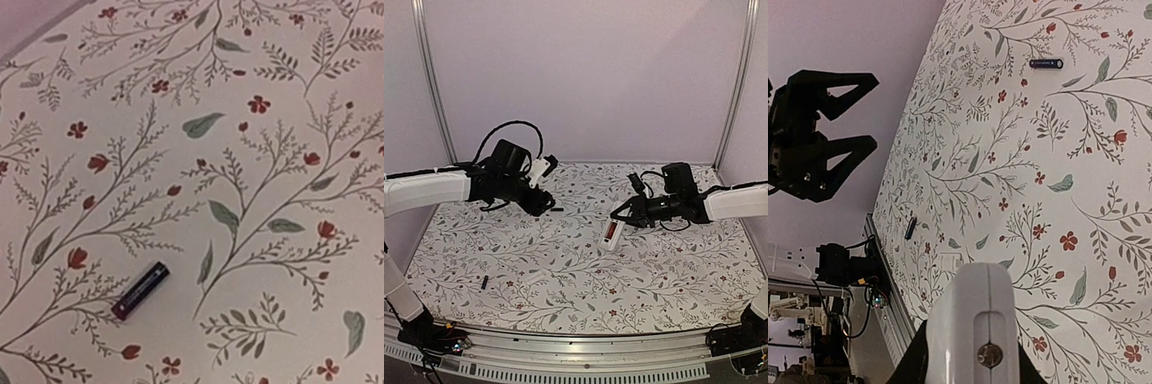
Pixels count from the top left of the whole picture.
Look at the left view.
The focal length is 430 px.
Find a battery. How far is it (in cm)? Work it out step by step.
Position in the image: (141, 290)
Opposite edges: (115, 315), (164, 265)
Span in pixels = √((164 - 115)² + (315 - 265)²) = 70 px
True span ≈ 4.3 cm
Depth = focal length · true span / span in pixels = 430 · 4.3 / 70 = 26.4 cm
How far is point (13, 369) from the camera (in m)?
0.26
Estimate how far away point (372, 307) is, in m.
0.25
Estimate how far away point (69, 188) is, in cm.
30.1
